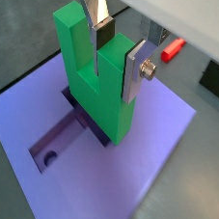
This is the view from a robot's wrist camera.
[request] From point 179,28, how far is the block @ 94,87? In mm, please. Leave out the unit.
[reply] 127
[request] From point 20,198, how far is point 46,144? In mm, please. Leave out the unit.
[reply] 71
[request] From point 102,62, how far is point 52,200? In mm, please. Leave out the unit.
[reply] 127
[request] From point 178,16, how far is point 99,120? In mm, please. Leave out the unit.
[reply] 153
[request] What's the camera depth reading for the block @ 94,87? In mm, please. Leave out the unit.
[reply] 182
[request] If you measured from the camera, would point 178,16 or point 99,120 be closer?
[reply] point 178,16
